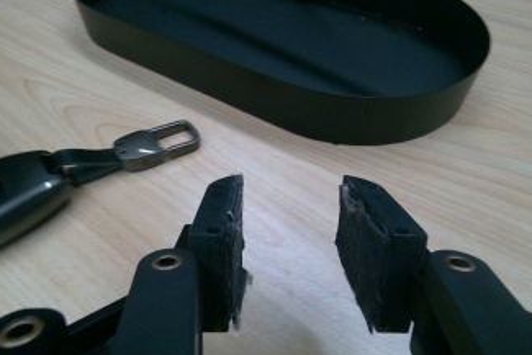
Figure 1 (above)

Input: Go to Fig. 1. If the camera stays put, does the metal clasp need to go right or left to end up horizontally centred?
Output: Right.
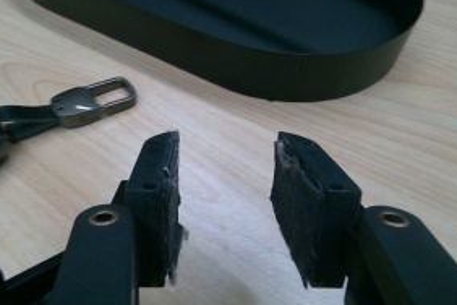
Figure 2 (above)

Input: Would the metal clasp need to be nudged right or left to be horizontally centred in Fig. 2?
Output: Right.
